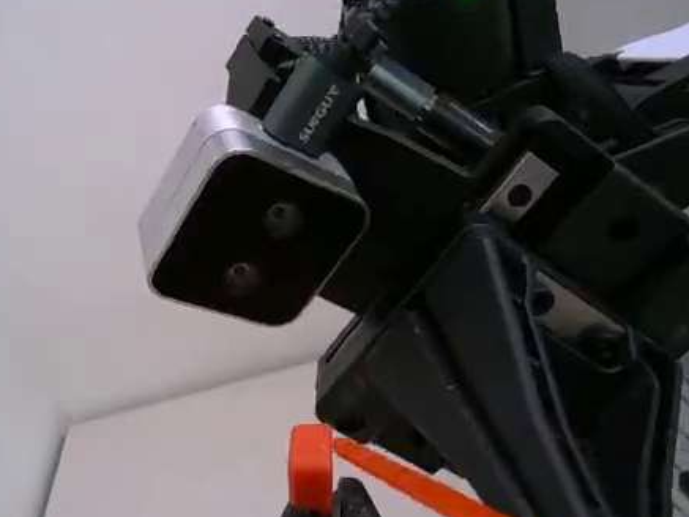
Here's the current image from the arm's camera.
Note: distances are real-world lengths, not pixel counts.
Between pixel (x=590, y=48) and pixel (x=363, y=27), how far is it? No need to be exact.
Around 86cm.
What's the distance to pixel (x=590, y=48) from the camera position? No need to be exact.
Depth: 88cm.
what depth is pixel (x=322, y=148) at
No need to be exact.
It's 14cm away.
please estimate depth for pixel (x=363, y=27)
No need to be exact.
Close to 13cm.
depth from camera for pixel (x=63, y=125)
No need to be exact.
Its depth is about 77cm.
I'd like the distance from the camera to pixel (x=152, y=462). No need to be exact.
Around 81cm.
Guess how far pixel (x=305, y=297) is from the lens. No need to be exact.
I'd say 15cm.
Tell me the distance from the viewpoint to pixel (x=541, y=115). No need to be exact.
Somewhere near 15cm.
